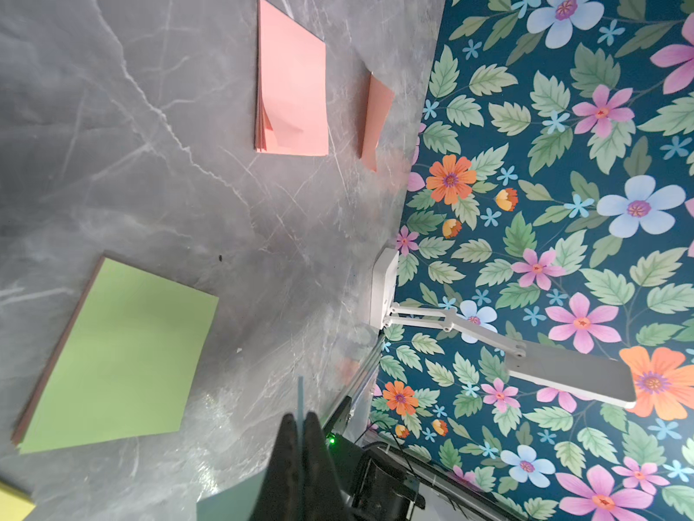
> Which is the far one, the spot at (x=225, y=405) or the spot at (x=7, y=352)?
spot at (x=225, y=405)
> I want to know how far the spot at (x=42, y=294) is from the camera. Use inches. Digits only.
3.7
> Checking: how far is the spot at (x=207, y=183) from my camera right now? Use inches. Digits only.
6.0
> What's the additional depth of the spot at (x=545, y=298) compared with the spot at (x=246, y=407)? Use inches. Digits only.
14.2
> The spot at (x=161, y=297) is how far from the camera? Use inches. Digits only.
5.5
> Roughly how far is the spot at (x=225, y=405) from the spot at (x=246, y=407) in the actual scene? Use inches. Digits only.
1.3
